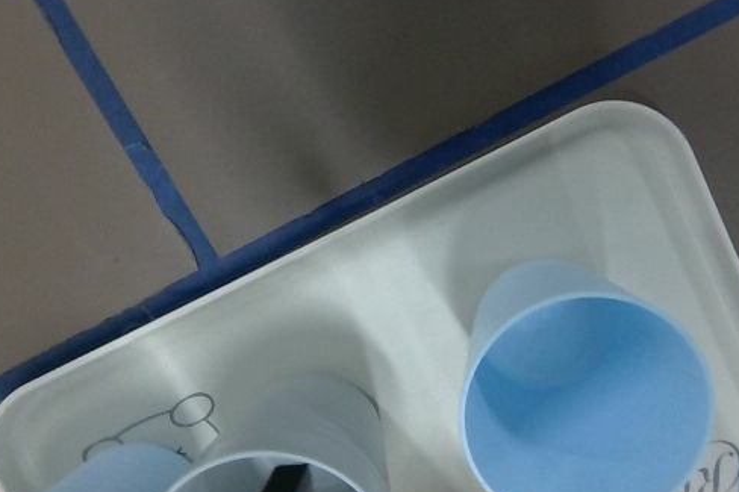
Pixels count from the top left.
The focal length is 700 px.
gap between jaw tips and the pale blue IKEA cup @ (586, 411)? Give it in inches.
approximately 4.5 inches

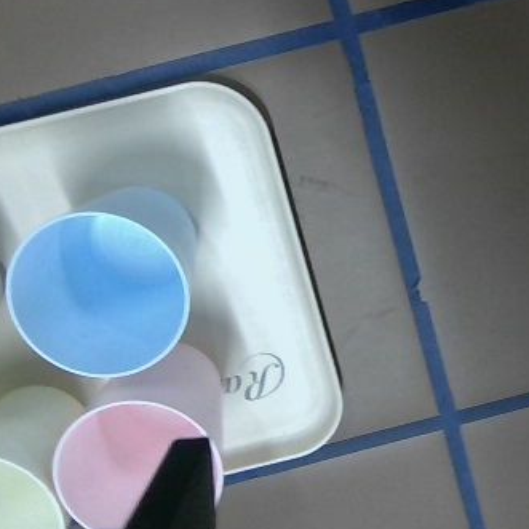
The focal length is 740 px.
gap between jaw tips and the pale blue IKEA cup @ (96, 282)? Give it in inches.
approximately 10.8 inches

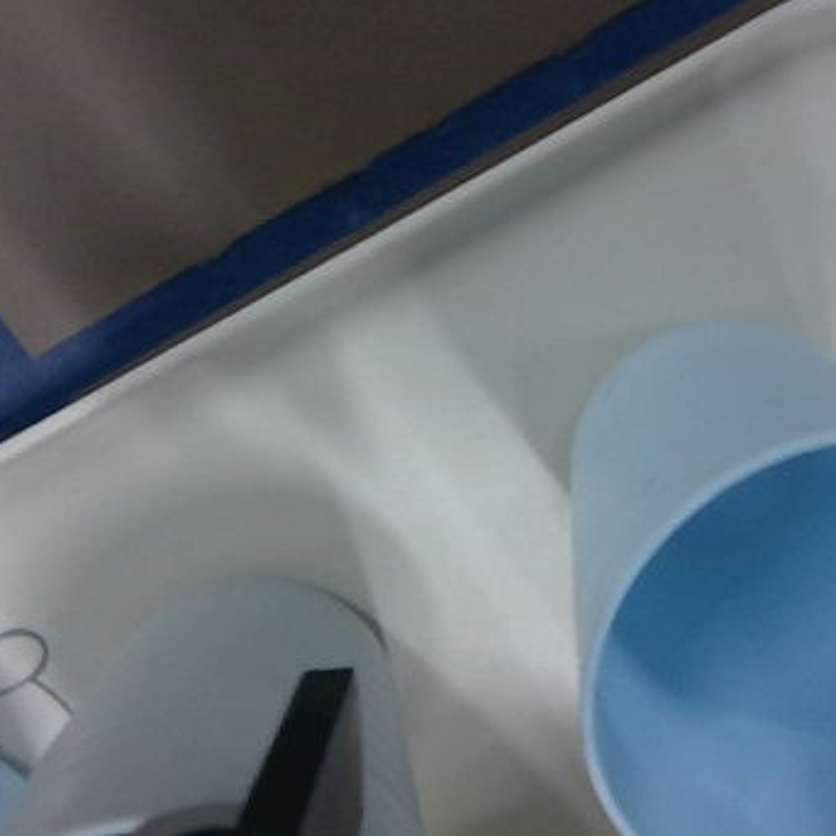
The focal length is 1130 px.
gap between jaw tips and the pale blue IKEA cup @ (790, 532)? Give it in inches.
approximately 3.2 inches

